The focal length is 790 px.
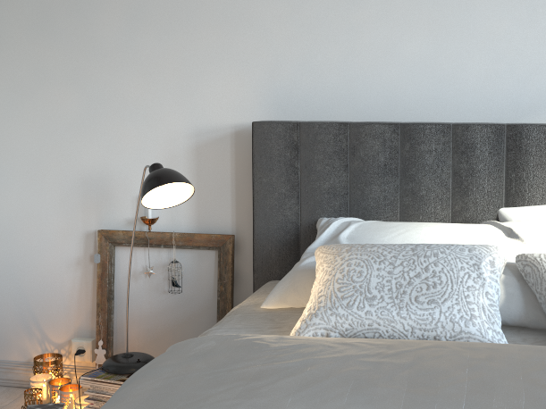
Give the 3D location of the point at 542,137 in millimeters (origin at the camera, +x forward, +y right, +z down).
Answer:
(2416, 844, -210)

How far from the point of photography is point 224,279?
9.52 ft

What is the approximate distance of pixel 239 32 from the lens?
9.22ft

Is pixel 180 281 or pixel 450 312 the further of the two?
pixel 180 281

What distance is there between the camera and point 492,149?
247cm

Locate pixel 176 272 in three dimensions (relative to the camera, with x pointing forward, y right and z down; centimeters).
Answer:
(300, -36, 25)

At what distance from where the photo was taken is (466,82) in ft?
8.59

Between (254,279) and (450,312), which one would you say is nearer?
(450,312)

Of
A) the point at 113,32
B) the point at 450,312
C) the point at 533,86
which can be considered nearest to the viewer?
the point at 450,312

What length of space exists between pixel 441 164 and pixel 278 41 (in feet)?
2.41

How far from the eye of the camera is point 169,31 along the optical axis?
288 cm

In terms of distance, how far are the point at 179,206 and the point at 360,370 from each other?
1.54m

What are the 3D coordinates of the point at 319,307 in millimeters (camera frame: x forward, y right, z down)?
(1951, 115, 252)

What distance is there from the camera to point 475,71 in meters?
2.60

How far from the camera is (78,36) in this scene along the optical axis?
2.98 m

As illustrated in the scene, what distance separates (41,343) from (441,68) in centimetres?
186

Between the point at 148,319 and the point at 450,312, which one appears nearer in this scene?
the point at 450,312

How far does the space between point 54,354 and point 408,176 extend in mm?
1569

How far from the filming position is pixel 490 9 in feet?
8.41

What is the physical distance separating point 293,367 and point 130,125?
1.61 meters

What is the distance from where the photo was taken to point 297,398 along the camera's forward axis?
1.45 metres

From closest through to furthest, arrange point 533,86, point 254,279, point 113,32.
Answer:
point 533,86 < point 254,279 < point 113,32

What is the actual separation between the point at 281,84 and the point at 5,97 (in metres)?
1.09
